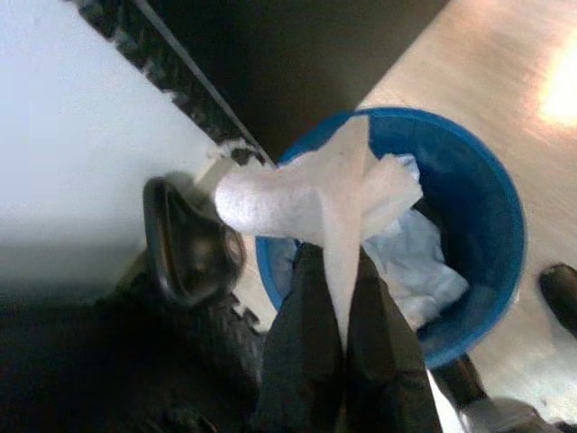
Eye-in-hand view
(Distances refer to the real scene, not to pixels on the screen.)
(1) Measure the spot at pixel (50, 133) to the spot at pixel (72, 190), straight line. No need to be exact.
Solution: 107 mm.
(2) I'm trying to tell which is farther from the camera, the spot at pixel (50, 133) or the spot at pixel (387, 262).
Solution: The spot at pixel (387, 262).
(3) Estimate depth: the spot at pixel (559, 40). No need to be exact.
Solution: 662 mm.
(4) For this image, is the camera closer to the spot at pixel (417, 53) or not, when compared with the spot at pixel (235, 100)?
Solution: No.
(5) Tell me the distance from the viewpoint to the spot at pixel (82, 159). No need to be exact.
Solution: 476 mm.
